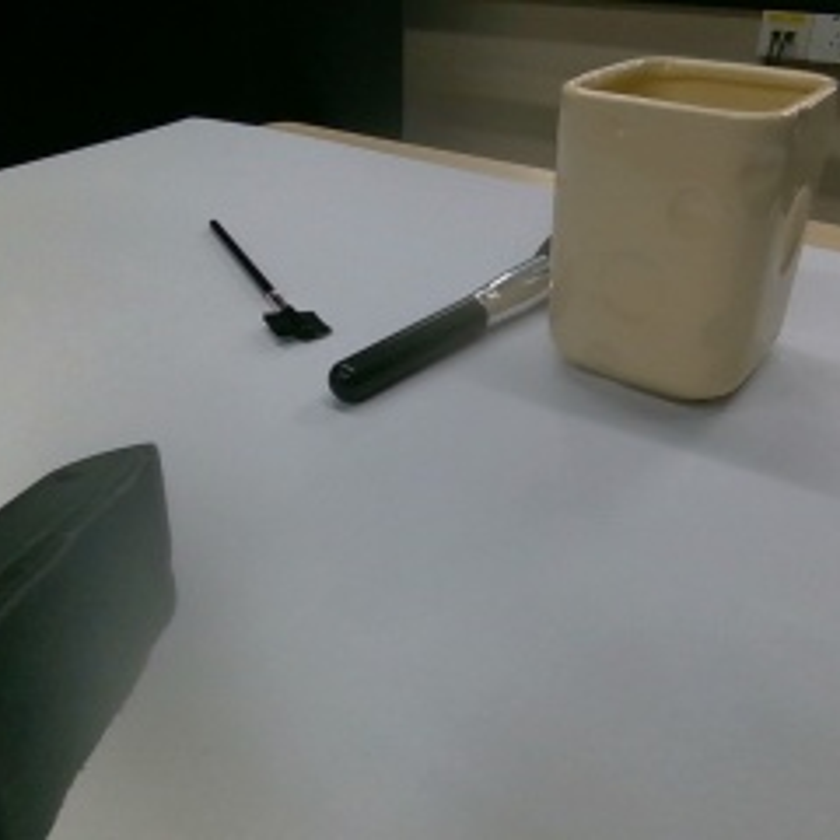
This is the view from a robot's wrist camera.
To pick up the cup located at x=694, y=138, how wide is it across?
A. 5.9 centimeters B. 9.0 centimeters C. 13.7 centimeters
B.
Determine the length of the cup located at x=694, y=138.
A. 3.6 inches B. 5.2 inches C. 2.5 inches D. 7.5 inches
B.
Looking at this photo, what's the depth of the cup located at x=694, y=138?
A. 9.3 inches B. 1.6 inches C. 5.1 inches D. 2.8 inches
A.
